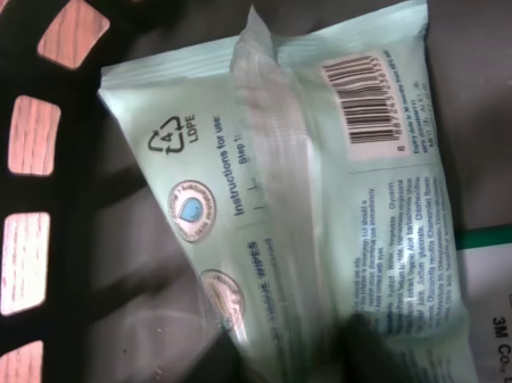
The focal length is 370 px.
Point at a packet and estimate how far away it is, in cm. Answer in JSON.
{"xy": [277, 125], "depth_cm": 8.0}
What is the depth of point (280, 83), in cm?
8.6
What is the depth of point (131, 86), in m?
0.093
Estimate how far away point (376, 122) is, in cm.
8.3
